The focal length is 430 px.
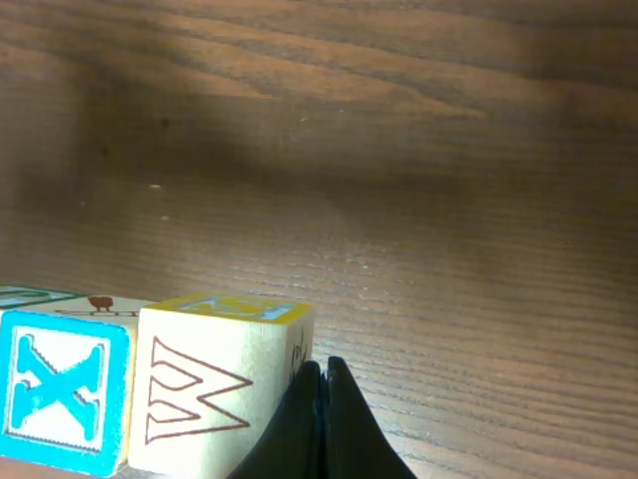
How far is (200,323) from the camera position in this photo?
0.082 metres

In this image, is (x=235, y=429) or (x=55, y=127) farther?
(x=55, y=127)

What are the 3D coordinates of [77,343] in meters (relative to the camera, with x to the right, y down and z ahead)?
(-0.049, 0.021, 0.086)

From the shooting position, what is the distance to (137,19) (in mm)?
236

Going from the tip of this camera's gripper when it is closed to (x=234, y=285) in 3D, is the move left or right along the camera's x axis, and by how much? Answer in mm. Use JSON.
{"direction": "left", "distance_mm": 40}

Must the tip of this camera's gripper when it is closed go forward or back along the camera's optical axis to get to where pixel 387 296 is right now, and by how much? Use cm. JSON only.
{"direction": "forward", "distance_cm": 10.7}

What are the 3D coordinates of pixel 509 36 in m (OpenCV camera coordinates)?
(0.090, -0.096, 0.204)

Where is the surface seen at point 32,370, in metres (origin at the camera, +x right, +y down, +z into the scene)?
(-0.059, 0.027, 0.087)

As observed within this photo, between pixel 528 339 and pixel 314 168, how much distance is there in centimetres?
12.5

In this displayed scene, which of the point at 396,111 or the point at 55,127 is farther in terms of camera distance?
the point at 55,127

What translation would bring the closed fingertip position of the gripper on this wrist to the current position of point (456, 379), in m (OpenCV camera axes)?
(0.063, 0.028, 0.099)

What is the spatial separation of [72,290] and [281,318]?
18.7 centimetres

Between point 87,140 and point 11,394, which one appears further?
point 87,140

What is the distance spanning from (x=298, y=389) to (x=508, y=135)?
0.169 m

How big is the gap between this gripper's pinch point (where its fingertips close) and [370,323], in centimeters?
11.0

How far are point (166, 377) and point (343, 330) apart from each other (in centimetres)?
12.8

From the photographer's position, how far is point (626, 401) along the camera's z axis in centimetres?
18.2

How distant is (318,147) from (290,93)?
3.2 cm

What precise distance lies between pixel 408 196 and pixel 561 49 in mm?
97

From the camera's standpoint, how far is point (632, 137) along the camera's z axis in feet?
0.628

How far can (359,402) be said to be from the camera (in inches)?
2.97

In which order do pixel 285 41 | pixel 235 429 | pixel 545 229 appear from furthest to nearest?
pixel 285 41 → pixel 545 229 → pixel 235 429

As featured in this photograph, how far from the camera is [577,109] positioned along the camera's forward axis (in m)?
0.196

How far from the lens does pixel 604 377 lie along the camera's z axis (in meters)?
0.184

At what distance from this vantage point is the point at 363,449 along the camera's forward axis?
6.1cm

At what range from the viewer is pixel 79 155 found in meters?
0.234

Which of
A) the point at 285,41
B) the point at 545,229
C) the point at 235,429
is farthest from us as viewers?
the point at 285,41
